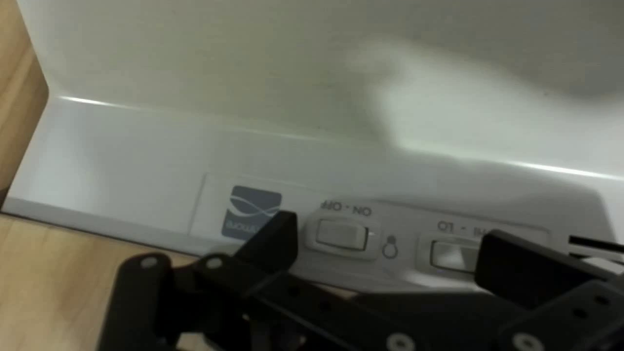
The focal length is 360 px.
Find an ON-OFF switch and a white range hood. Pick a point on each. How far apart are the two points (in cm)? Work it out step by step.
ON-OFF switch: at (343, 234), depth ≈ 14.6 cm
White range hood: at (412, 105), depth ≈ 13.5 cm
Difference across the image ≈ 5.7 cm
Depth difference = 14.6 - 13.5 = 1.1 cm
Distance = √(difference across the image² + depth difference²) = √(5.7² + 1.1²) = 5.8 cm
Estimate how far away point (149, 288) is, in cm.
9.3
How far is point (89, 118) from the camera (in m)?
0.177
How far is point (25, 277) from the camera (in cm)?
14.8
